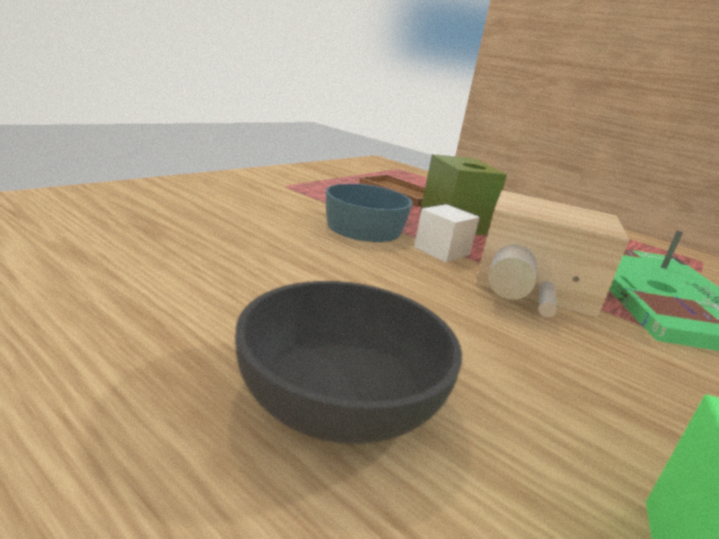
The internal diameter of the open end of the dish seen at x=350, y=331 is 95 mm.
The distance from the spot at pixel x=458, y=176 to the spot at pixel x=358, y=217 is 112 mm.
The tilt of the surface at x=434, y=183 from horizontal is 90°.
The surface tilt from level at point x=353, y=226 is 79°.
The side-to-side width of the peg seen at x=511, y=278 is 31 mm.
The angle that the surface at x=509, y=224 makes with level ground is 90°.
